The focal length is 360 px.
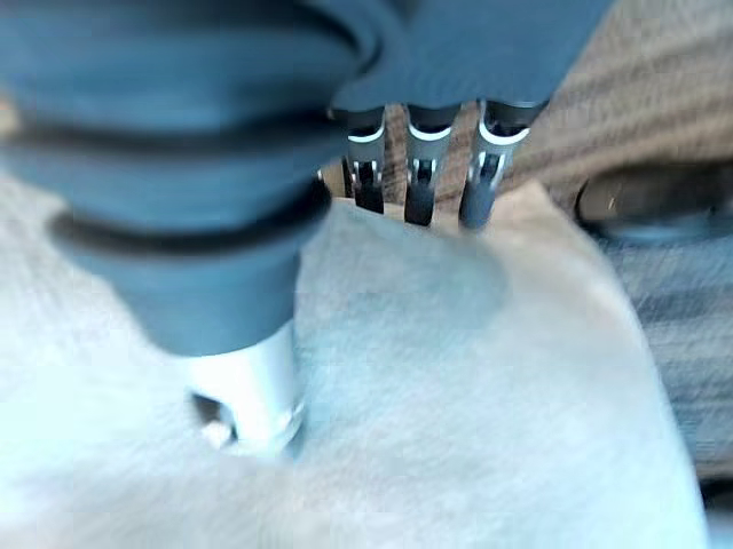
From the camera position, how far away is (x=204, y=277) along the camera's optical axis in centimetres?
6.0

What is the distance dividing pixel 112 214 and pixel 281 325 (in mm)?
40

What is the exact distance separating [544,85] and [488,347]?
0.242 feet

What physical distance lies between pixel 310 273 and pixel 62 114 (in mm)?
62

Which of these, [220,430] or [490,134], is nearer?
[220,430]

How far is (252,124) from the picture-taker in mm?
47

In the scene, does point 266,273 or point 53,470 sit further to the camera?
point 53,470

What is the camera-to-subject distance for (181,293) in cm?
6.3

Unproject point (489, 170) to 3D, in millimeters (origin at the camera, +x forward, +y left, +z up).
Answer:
(147, -56, 49)

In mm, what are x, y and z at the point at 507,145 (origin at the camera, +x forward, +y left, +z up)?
(130, -56, 52)

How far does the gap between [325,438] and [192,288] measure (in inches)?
2.37

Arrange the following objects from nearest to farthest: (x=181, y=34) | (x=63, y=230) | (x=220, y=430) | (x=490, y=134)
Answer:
(x=181, y=34) → (x=63, y=230) → (x=220, y=430) → (x=490, y=134)

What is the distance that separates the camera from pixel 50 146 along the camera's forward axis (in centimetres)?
4.5

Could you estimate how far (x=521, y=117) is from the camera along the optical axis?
0.110 metres

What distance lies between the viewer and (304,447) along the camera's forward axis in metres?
0.100

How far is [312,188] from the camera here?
6.0 cm

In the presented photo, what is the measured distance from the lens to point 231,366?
0.082 metres

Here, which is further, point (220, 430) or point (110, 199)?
point (220, 430)

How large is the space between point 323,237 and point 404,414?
5.6 cm

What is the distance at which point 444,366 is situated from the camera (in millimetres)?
109

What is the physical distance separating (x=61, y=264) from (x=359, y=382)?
0.269ft

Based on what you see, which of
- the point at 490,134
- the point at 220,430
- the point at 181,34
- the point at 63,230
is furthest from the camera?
the point at 490,134

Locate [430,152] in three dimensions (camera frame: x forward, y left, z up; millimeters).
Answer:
(127, -28, 49)
